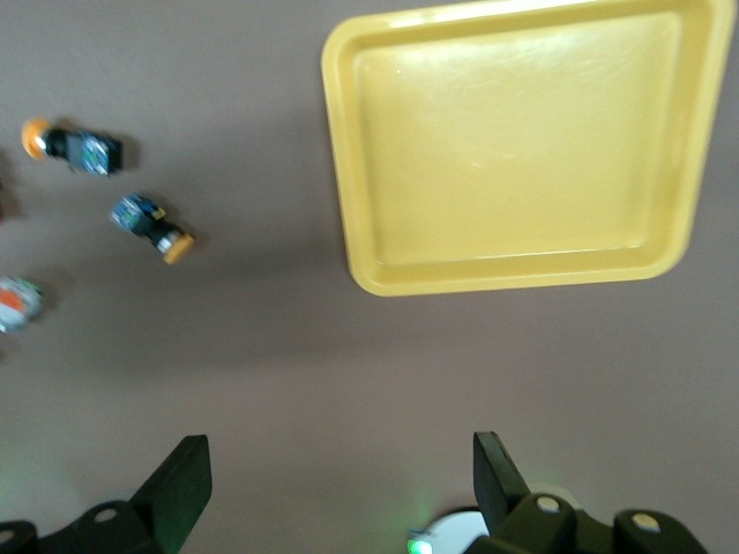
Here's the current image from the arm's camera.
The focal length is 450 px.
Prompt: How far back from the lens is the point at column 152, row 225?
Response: 46.6 centimeters

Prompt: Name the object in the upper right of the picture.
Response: A shallow yellow tray

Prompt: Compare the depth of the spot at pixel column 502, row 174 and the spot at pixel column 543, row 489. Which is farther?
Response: The spot at pixel column 543, row 489

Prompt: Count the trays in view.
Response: There is one tray.

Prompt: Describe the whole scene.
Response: A plain grey-brown surface holds a shallow yellow tray and a few small items, including two dark and blue ones with orange ends. Black gripper parts reach in from the bottom edge. Some of the small items are slightly blurry or cut off by the edge of the picture.

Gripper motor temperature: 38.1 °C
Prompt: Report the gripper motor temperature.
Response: 38.1 °C

